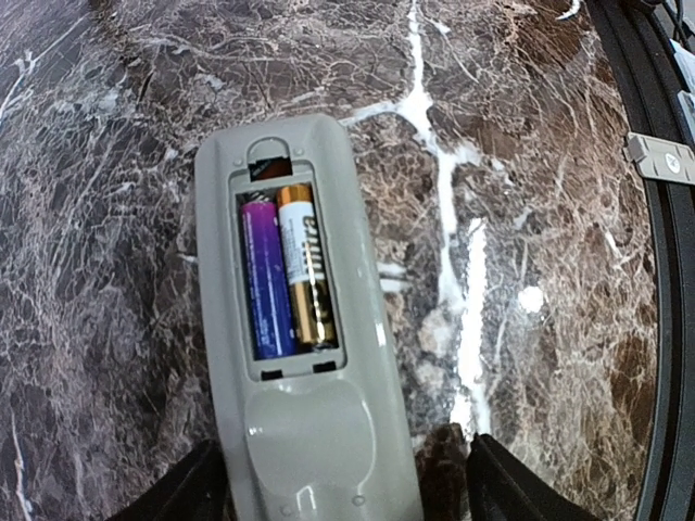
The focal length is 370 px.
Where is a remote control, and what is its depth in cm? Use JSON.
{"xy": [315, 434], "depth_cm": 8.2}
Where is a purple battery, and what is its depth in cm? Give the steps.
Position in the image: (267, 277)
Opposite edges: (260, 200), (276, 356)
Apparent size = √((276 − 260)² + (356 − 200)²) = 157 px
Real size ≈ 4.1 cm
Depth = focal length × real size / apparent size = 370 × 4.1 / 157 = 9.7 cm
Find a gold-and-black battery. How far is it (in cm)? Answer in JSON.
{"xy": [305, 267], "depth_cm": 9.3}
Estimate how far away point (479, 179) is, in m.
0.125
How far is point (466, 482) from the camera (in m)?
0.096
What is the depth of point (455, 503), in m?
0.094
